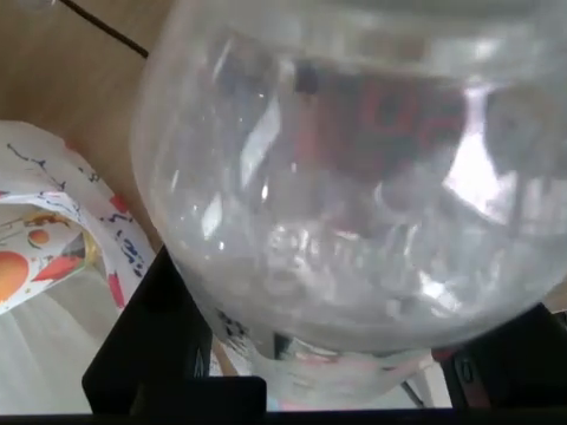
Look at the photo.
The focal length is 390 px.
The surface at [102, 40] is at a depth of 32.0 cm.
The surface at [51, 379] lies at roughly 37.3 cm from the camera.
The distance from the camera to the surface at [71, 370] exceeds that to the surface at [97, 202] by 9.2 cm.
